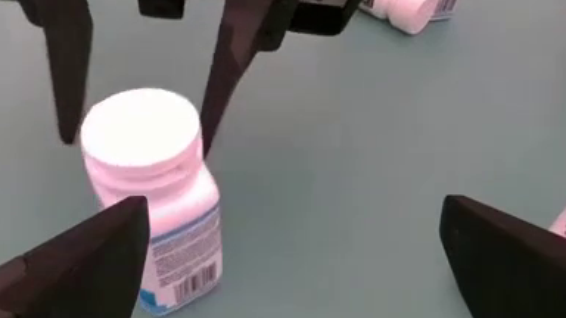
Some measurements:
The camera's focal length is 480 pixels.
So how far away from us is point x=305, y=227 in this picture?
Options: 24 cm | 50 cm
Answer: 24 cm
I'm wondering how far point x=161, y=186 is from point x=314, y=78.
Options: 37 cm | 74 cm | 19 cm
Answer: 19 cm
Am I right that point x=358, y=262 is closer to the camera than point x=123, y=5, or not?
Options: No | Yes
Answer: Yes
